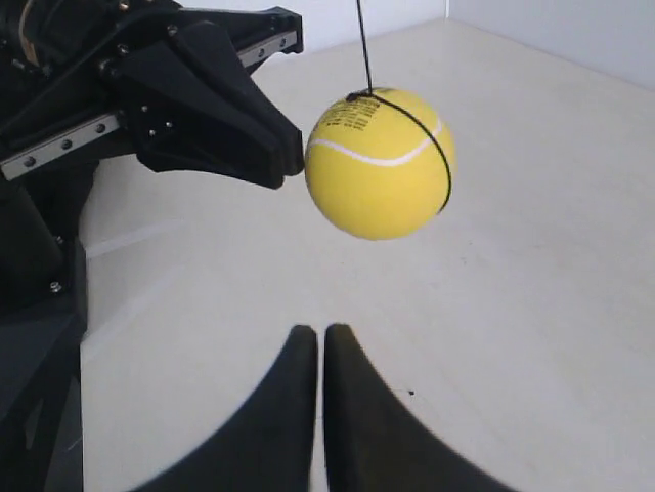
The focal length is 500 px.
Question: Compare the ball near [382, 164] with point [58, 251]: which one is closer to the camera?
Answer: ball near [382, 164]

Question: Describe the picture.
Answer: A yellow ball with a white curved line hangs from a dark cord beside a black robotic arm or gripper, above a plain pale surface, with two dark gripper fingertips at the bottom edge.

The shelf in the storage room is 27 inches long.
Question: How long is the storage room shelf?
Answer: 27 inches

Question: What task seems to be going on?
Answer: Robot grippers seem to be handling or reaching for a hanging yellow ball.

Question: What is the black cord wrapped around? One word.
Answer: Ball

